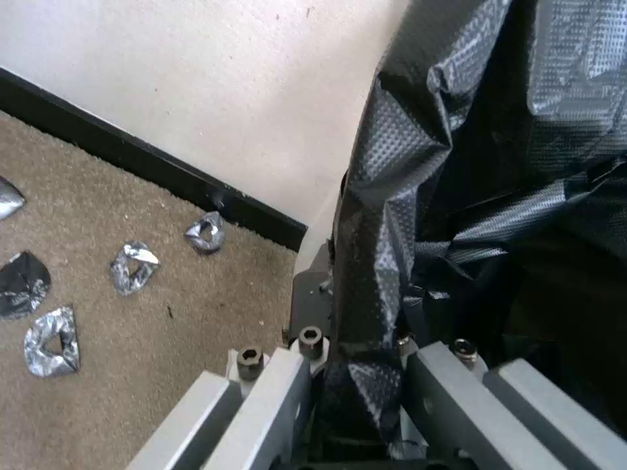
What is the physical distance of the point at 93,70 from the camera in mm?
388

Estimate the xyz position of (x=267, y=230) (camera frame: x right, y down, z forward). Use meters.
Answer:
(-0.080, -0.011, 0.554)

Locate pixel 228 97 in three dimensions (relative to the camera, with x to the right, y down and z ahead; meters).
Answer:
(-0.106, -0.133, 0.401)

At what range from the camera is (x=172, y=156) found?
1.543 ft

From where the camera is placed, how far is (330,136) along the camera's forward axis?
42.7 centimetres

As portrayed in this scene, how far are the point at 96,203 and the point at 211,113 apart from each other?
0.190 m

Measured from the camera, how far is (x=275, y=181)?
0.491 meters

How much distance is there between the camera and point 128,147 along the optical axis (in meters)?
0.453

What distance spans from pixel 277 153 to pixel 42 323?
1.051 feet

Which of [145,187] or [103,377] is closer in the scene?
[103,377]

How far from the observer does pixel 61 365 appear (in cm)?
35.8

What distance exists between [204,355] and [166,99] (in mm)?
260

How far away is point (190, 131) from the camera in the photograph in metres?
0.439

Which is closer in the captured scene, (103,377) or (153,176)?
(103,377)

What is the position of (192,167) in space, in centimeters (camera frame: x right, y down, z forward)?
(-18.2, -8.0, 48.2)

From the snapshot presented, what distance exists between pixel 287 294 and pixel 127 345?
0.241m

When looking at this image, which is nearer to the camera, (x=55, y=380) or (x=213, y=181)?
(x=55, y=380)

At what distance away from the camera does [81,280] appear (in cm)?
39.9

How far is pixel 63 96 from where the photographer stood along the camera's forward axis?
415 mm

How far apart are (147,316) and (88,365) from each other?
76mm

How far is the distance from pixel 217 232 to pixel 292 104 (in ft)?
0.693
